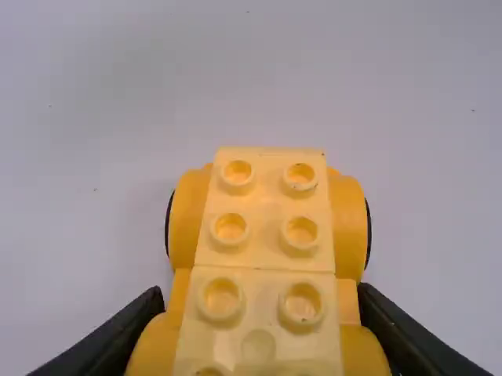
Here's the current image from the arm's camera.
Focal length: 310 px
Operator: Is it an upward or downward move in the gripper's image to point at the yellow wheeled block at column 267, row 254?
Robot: Up
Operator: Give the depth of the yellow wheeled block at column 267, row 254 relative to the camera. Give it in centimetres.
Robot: 7.0 centimetres
